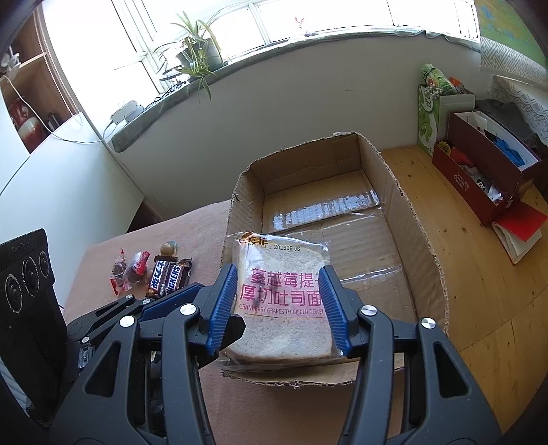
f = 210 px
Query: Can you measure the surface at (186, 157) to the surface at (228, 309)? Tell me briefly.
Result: About 73.2 cm.
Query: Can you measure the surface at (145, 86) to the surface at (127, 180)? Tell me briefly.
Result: About 74.2 cm.
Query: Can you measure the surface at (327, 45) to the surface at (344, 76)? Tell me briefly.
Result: About 11.0 cm.
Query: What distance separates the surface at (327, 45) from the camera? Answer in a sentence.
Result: It's about 43.8 cm away.
